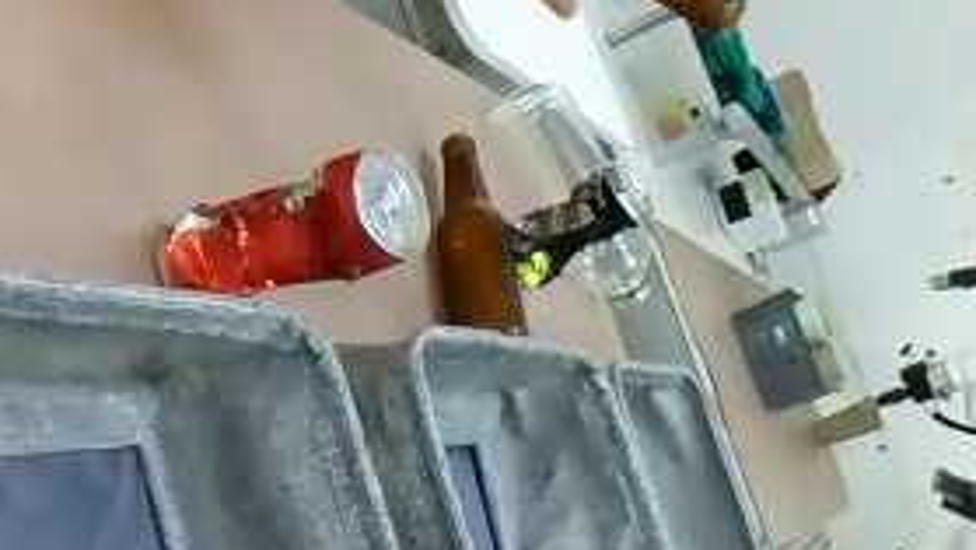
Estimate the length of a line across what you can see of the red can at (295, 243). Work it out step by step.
Actual size ≈ 4.4 cm
Edge pixels: (277, 188), (308, 281)
Apparent size = √((308 - 277)² + (281 - 188)²) = 98 px
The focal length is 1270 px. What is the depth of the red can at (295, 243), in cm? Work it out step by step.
Depth = focal length × actual size / apparent size = 1270 × 4.4 / 98 = 57.0 cm
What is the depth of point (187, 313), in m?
0.436
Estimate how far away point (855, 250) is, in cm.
348.3
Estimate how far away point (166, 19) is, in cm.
68.4
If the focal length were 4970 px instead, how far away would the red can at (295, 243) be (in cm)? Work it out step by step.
Depth = focal length × actual size / apparent size = 4970 × 4.4 / 98 = 223.1 cm
